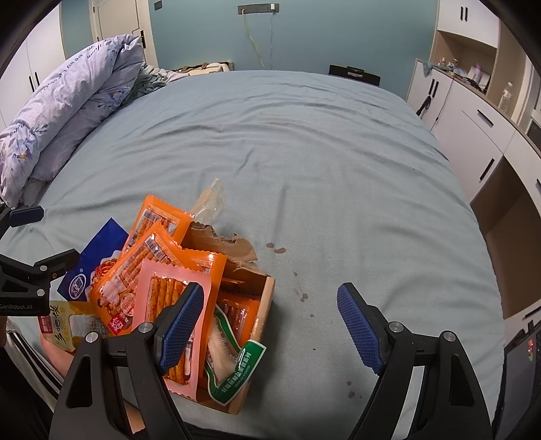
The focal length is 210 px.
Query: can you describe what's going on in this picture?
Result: a cardboard box full of colourful snack packets sits on a bed with a grey-blue sheet, with dark gripper parts at the bottom and left of the view. there's a pillow or folded bedding in the top left, and white cabinets and shelves stand around the room.
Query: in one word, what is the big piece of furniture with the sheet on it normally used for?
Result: sleeping
Query: Give me the range from the camera to point column 239, row 282.
Result: 17.7 cm
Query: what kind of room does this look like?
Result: a bedroom
Query: Depth of the torn cardboard box at column 262, row 305 minus depth of the green-trimmed wrapper at column 236, row 372?
Result: 4.5 cm
Query: Estimate the camera's range to the bed at column 304, row 162.
Result: 36.1 cm
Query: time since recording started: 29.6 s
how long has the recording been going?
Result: it's been going for 29.6 seconds.
Query: Would the pink stick-snack packet at column 159, row 294 be more than 30 cm from the camera in this shot?
Result: No
